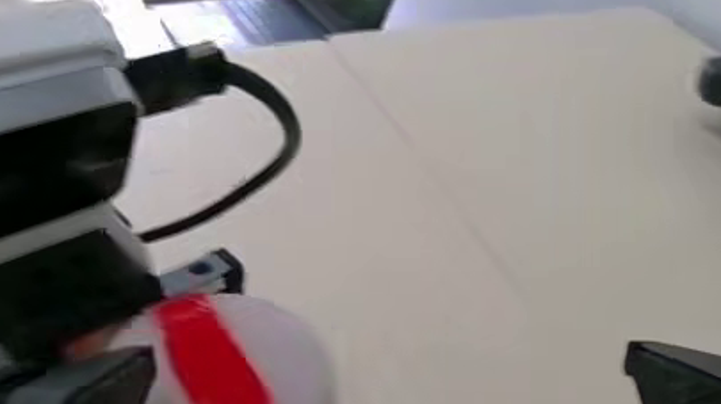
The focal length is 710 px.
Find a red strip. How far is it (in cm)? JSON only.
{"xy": [226, 390], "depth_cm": 12.3}
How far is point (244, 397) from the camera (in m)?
0.122
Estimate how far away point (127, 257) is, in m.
0.181
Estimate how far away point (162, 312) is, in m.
0.141
